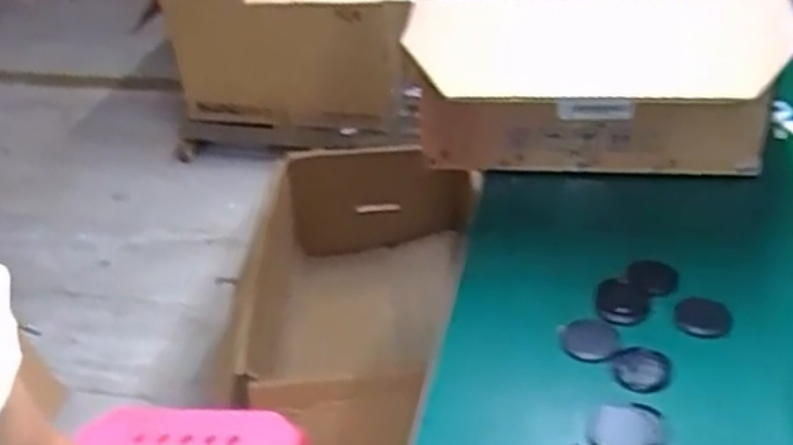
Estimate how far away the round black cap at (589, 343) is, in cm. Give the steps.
Edges: (559, 340), (620, 340)
Actual span ≈ 5.5 cm
Span in pixels = 620 − 559 = 61 px
Focal length ≈ 850 px
Depth = focal length × actual span ÷ span in pixels = 850 × 5.5 ÷ 61 = 76.6 cm
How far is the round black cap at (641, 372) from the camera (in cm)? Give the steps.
Edges: (611, 369), (672, 369)
Actual span ≈ 5.3 cm
Span in pixels = 672 − 611 = 61 px
Depth = focal length × actual span ÷ span in pixels = 850 × 5.3 ÷ 61 = 73.9 cm
